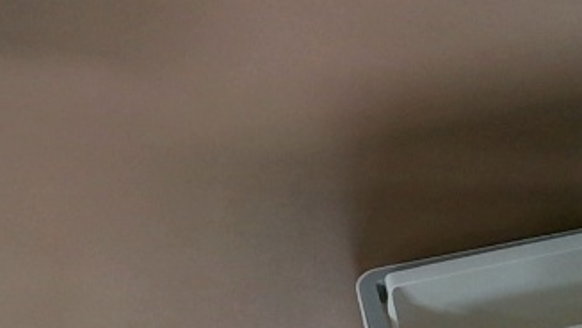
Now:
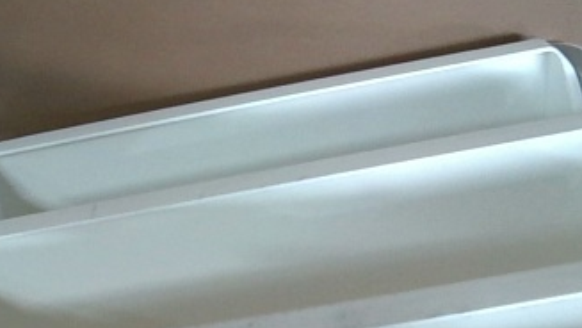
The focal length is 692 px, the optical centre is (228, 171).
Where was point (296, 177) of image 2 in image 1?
out of view
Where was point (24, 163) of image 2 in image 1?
[419, 283]
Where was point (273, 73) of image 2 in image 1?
out of view
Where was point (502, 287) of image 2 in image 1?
out of view
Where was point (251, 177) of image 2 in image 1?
out of view
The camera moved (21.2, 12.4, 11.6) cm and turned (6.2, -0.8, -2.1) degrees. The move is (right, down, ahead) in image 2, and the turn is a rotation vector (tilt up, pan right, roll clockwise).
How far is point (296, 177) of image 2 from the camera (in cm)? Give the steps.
Match in image 1: out of view, so can't triangulate
Estimated depth ~ 23.4 cm
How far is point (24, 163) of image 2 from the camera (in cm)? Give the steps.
Match in image 1: (419, 283)
Lens distortion: small
Corrected for the turn = (419, 283) rotated by (-6.2, 0.8, 2.1) degrees = (429, 370)
Shift in x = 429 - 24 = 405 px
Pixels from centre = 429 - 228 = 201 px
Depth = (focal length * move right - pixels from centre * move ahead) / shift = (692 * 21.2 - 201 * 11.6) / 405 = (14670.4 - 2331.6) / 405 = 12338.8 / 405 = 30.5 cm
